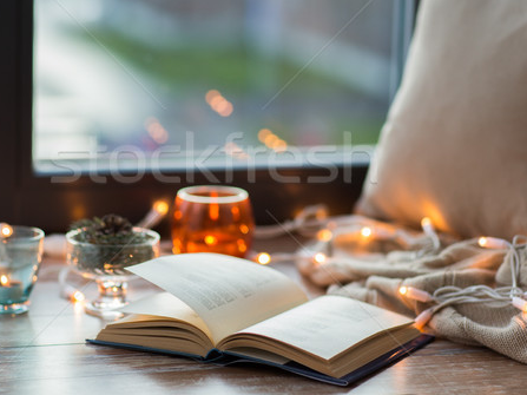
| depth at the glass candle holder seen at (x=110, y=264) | 3.7 ft |
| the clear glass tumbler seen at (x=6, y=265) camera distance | 3.7 ft |
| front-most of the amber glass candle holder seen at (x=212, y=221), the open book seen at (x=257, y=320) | the open book |
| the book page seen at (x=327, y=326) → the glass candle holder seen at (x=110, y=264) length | 0.8 ft |
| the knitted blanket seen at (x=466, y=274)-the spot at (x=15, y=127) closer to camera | the knitted blanket seen at (x=466, y=274) |
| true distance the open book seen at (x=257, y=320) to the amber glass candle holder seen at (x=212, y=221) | 0.7 ft |
